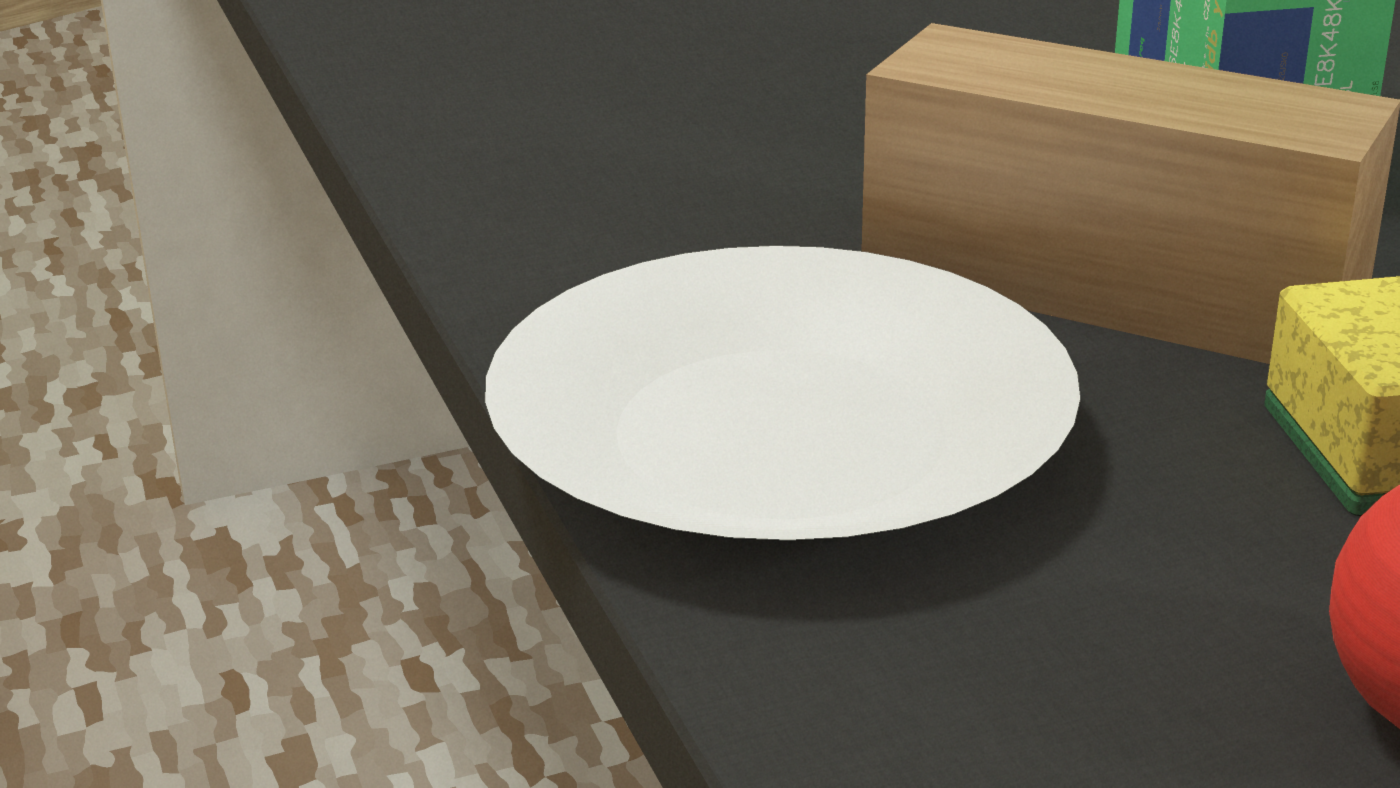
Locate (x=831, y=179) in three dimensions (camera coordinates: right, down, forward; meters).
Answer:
(0.049, -0.079, 0.768)

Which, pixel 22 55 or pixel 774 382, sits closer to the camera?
pixel 774 382

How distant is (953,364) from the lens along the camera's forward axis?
2.049ft

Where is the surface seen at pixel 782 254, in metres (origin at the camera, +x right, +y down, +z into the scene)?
(0.026, -0.045, 0.665)

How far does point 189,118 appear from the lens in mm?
1677

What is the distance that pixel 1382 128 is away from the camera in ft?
2.036

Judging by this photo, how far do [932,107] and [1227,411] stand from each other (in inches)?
5.25

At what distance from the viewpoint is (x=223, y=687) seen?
5.286ft

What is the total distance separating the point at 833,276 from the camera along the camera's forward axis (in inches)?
25.94

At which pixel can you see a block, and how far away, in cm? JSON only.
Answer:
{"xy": [1121, 183], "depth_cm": 63.8}

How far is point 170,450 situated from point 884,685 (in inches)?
59.56

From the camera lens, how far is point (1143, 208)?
0.639 m

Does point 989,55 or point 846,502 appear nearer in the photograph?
point 846,502

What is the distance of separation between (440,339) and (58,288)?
165.8cm

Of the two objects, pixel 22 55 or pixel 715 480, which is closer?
pixel 715 480

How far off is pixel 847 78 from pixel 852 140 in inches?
2.57

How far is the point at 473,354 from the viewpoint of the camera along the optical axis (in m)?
0.654

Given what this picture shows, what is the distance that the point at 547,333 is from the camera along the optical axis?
2.050 ft
